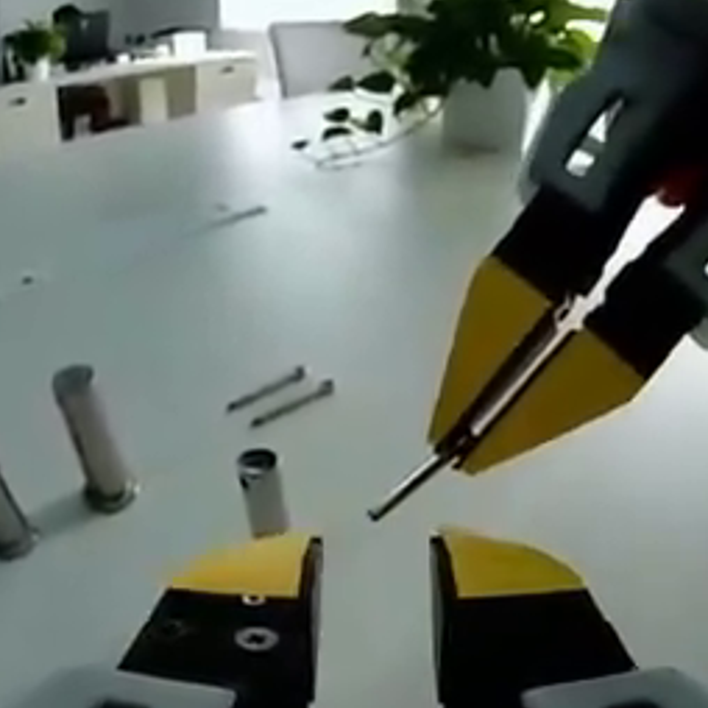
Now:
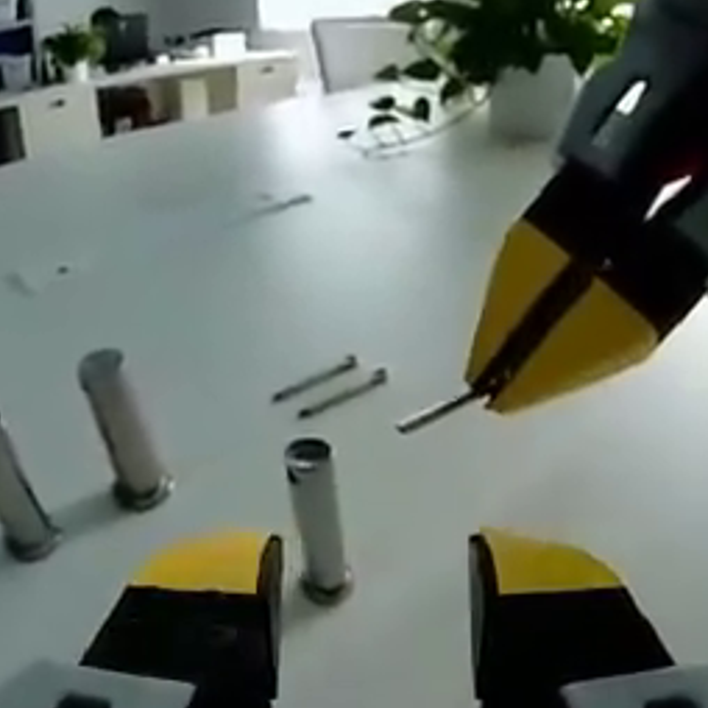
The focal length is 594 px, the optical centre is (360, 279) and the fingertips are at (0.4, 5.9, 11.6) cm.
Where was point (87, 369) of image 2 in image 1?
[61, 384]
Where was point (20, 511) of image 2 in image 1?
[1, 515]
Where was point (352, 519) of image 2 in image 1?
[300, 521]
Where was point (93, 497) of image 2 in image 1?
[66, 499]
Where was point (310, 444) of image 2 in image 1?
[260, 453]
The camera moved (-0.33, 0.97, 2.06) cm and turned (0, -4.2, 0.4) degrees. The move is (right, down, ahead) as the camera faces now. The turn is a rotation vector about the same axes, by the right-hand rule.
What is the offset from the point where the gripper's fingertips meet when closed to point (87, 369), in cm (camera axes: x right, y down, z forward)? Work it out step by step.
Match in image 1: (61, 384)
Lens distortion: too large to triangulate
Depth by eye ≈ 19.7 cm
Right of the camera ≈ -9.8 cm
Down from the camera ≈ 3.3 cm
Offset = (right, down, depth) - fingertips = (-9.8, 3.3, 19.7) - (0.4, 5.9, 11.6) = (-10.2, -2.6, 8.1) cm
Would closing now pinch that exact spot? no
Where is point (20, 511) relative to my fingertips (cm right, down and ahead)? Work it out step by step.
Match in image 1: (1, 515)
Lens distortion: too large to triangulate
Depth by eye ≈ 18.1 cm
Right of the camera ≈ -12.5 cm
Down from the camera ≈ 8.6 cm
Offset = (right, down, depth) - fingertips = (-12.5, 8.6, 18.1) - (0.4, 5.9, 11.6) = (-12.9, 2.7, 6.5) cm
Would closing now pinch that exact spot? no
